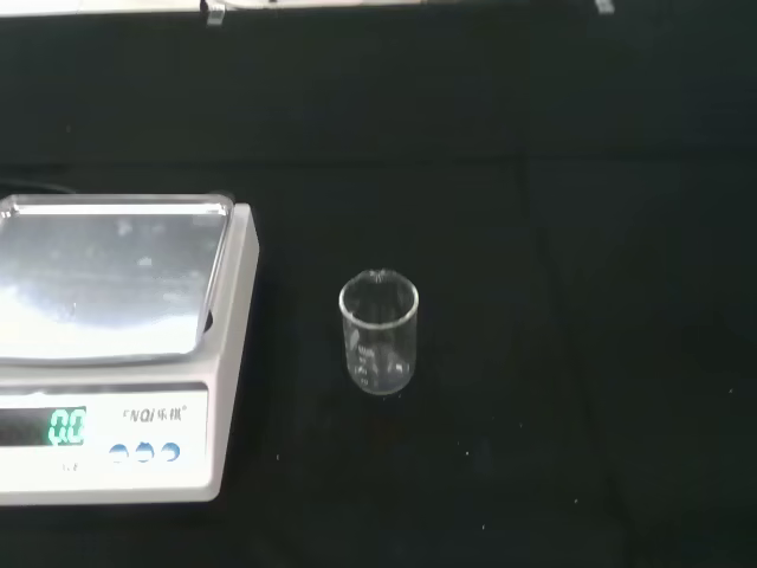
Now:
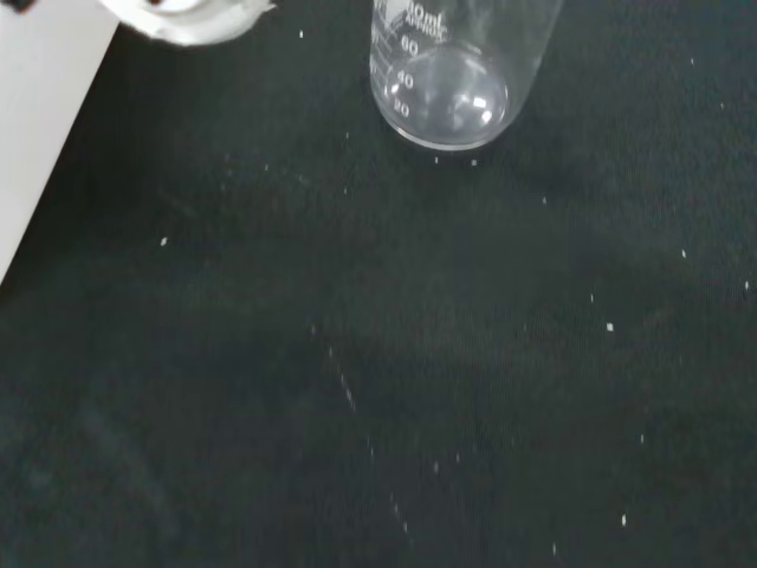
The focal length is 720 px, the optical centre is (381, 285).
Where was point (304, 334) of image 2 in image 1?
[345, 479]
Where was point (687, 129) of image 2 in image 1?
[489, 361]
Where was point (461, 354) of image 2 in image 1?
[411, 474]
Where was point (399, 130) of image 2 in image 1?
[366, 390]
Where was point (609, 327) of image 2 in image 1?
[469, 450]
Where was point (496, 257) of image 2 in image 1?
[418, 432]
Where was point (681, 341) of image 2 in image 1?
[499, 450]
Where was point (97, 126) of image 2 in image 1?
[241, 413]
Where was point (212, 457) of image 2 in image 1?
[320, 534]
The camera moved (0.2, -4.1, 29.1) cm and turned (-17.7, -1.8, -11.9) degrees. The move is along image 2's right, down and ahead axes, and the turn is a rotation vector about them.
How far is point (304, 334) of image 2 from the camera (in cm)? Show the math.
Match in image 1: (345, 479)
Lens distortion: small
Without the rotation = (345, 479) rotated by (17.7, 1.8, 11.9) degrees = (353, 245)
Disparity in y = 245 − 334 = -89 px
Pixels from centre = 245 − 285 = -40 px
Depth = (focal length × move down − pixels from centre × move ahead) / disparity = (720 × (-4.1) − (-40) × 29.1) / (-89) = (-2952 − (-1164)) / (-89) = -1788 / (-89) = 20.1 cm
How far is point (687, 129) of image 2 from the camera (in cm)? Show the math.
Match in image 1: (489, 361)
Lens distortion: small
Without the rotation = (489, 361) rotated by (17.7, 1.8, 11.9) degrees = (519, 161)
Disparity in x = 519 − 687 = -168 px
Pixels from centre = 519 − 381 = 138 px
Depth = (focal length × move right − pixels from centre × move ahead) / disparity = (720 × 0.2 − 138 × 29.1) / (-168) = (144 − 4015.8) / (-168) = -3871.8 / (-168) = 23.0 cm
